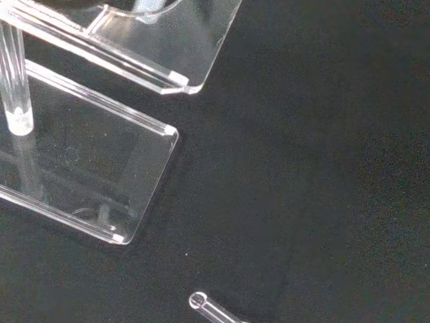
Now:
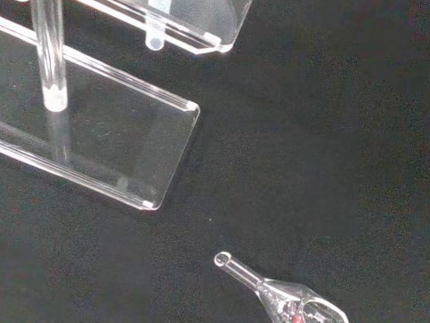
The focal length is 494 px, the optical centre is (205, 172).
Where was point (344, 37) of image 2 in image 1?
[334, 58]
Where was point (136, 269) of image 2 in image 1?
[103, 310]
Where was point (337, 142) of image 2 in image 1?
[324, 170]
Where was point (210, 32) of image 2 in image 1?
[177, 71]
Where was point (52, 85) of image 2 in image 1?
[16, 108]
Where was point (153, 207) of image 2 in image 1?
[124, 241]
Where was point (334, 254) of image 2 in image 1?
[319, 292]
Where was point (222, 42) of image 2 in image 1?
[190, 83]
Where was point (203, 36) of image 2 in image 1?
[168, 75]
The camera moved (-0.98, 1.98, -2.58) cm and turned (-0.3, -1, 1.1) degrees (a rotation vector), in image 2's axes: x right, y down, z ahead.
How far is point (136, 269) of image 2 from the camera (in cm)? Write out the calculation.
In image 1: (103, 310)
Lens distortion: small
Corrected for the turn = (103, 310) rotated by (0.3, 1, -1.1) degrees = (115, 309)
Parallax in y = 309 - 269 = 40 px
Pixels from centre = 309 - 172 = 137 px
Depth = (focal length · move down - pixels from centre · move ahead) / parallax = (494 · 1.98 - 137 · (-2.58)) / 40 = (978.12 - (-353.46)) / 40 = 1331.58 / 40 = 33.3 cm
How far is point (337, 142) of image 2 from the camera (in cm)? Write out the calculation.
In image 1: (324, 170)
Lens distortion: small
Corrected for the turn = (324, 170) rotated by (0.3, 1, -1.1) degrees = (333, 165)
Parallax in y = 165 - 142 = 23 px
Pixels from centre = 165 - 172 = -7 px
Depth = (focal length · move down - pixels from centre · move ahead) / parallax = (494 · 1.98 - (-7) · (-2.58)) / 23 = (978.12 - 18.06) / 23 = 960.06 / 23 = 41.7 cm
